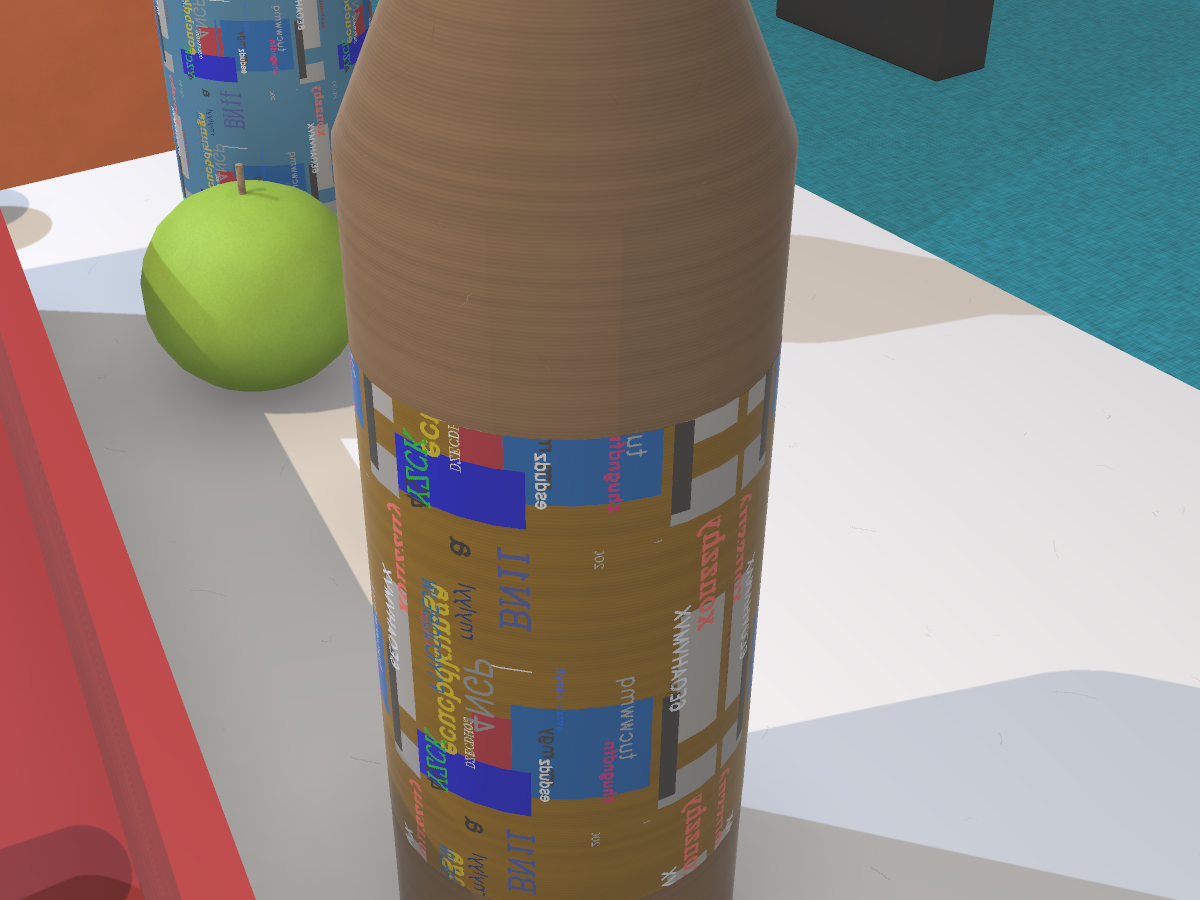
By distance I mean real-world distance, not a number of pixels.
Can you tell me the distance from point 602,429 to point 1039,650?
0.758 feet

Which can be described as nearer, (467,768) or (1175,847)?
(467,768)

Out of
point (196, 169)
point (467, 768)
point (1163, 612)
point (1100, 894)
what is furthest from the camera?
point (196, 169)

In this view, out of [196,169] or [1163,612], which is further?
[196,169]

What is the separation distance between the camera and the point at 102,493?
0.913ft

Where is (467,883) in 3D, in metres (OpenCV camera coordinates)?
(-0.026, 0.086, 0.304)

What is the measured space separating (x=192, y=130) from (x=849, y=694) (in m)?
0.309

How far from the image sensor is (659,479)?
248 millimetres

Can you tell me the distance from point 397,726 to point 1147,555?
26.4 cm

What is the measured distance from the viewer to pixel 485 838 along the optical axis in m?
0.294

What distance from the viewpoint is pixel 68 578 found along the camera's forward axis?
0.304 m

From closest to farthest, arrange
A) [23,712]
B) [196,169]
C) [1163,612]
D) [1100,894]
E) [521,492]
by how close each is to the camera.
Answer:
[521,492] → [1100,894] → [23,712] → [1163,612] → [196,169]

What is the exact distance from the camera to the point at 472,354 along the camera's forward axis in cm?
23.4

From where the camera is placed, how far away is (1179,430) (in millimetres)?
522

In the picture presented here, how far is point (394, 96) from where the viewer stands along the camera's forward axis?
0.227 metres

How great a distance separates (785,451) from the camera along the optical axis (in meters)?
0.509

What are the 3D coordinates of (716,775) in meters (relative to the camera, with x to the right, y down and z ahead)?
(0.023, 0.064, 0.300)

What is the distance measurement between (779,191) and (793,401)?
0.300m

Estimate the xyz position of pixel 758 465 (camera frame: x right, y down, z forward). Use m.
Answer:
(0.028, 0.003, 0.267)

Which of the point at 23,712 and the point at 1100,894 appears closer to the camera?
the point at 1100,894

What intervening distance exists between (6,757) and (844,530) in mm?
246

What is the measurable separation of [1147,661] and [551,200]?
0.275m

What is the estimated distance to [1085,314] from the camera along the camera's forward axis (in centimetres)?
246.7
